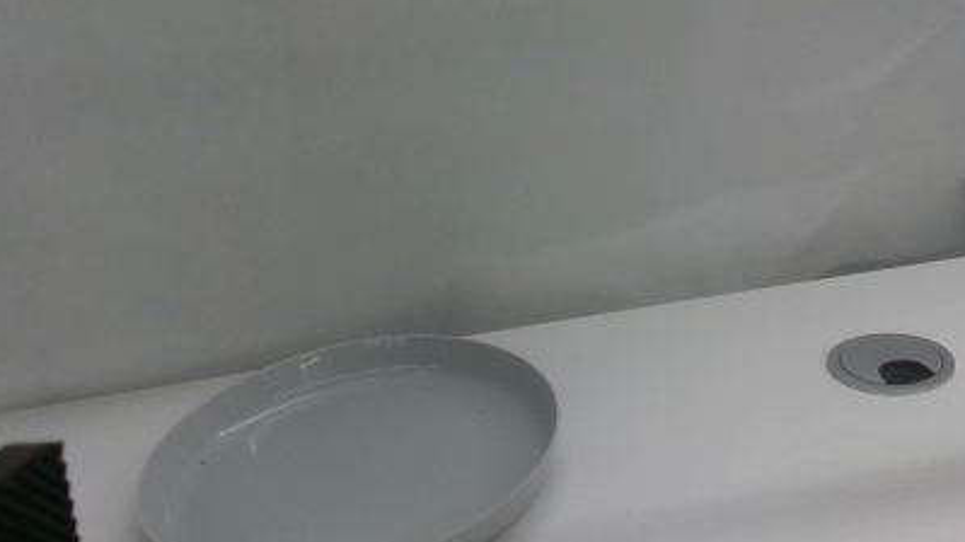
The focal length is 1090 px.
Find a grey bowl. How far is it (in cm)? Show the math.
Location: (351, 460)
Edges: (138, 515), (557, 425)
Size in the image = sqrt((557 - 138)^2 + (515 - 425)^2) = 429 px
Actual size ≈ 18.2 cm
Distance from the camera = focal length * actual size / size in the image = 1090 * 18.2 / 429 = 46.2 cm
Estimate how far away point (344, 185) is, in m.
0.595
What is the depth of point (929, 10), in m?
0.617
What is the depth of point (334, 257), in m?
0.608
